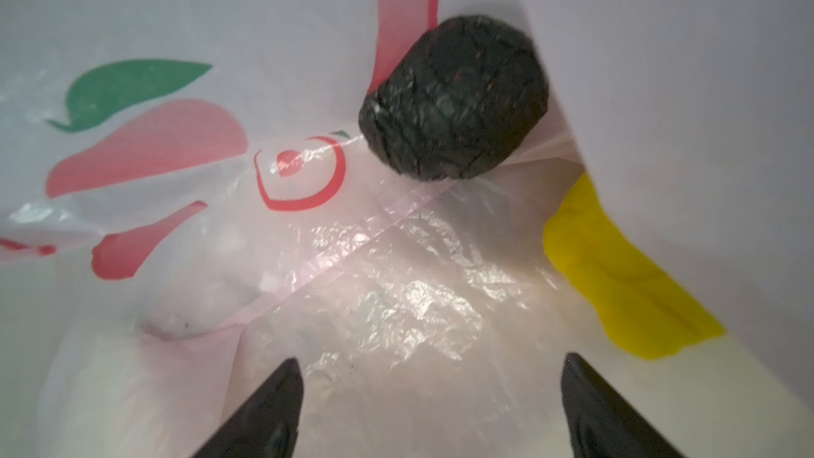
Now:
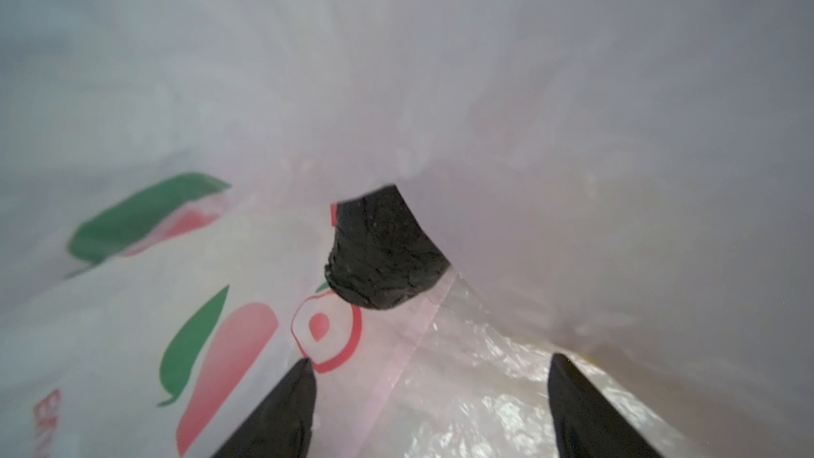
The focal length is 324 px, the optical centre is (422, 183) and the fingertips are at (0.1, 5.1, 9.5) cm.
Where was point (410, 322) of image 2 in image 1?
[395, 200]
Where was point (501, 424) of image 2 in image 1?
[446, 320]
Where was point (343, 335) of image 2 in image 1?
[316, 185]
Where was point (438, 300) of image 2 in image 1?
[434, 192]
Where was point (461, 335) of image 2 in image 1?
[443, 232]
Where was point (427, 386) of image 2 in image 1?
[389, 262]
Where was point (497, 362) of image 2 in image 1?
[466, 270]
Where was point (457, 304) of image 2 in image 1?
[452, 203]
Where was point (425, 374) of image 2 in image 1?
[392, 252]
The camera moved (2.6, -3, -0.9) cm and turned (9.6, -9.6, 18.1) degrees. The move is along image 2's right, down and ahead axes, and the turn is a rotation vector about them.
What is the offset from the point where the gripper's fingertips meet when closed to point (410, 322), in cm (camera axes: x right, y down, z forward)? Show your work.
Same point in image 1: (395, 200)
Lens distortion: small, but non-square pixels can throw off triangulation
Depth by eye ≈ 18.0 cm
Right of the camera ≈ -0.7 cm
Down from the camera ≈ 7.2 cm
Offset = (right, down, depth) - fingertips = (-0.7, 7.2, 18.0) - (0.1, 5.1, 9.5) = (-0.8, 2.1, 8.5) cm
If I closed now, would that point be between the fingertips? no
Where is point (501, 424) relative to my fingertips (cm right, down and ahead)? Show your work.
Same point in image 1: (446, 320)
Lens distortion: small
Without the rotation = (446, 320) rotated by (-9.6, 9.6, -18.1) degrees = (563, 370)
Shift in x = 563 - 501 = 62 px
Pixels from centre = 563 - 422 = 141 px
Depth = (focal length · move right - pixels from centre · move ahead) / shift = (324 · 2.6 - 141 · (-0.9)) / 62 = (842.4 - (-126.9)) / 62 = 969.3 / 62 = 15.6 cm
Right of the camera ≈ 3.8 cm
Down from the camera ≈ 10.8 cm
Offset = (right, down, depth) - fingertips = (3.8, 10.8, 15.6) - (0.1, 5.1, 9.5) = (3.7, 5.7, 6.1) cm
If I closed now, would that point be between the fingertips? no
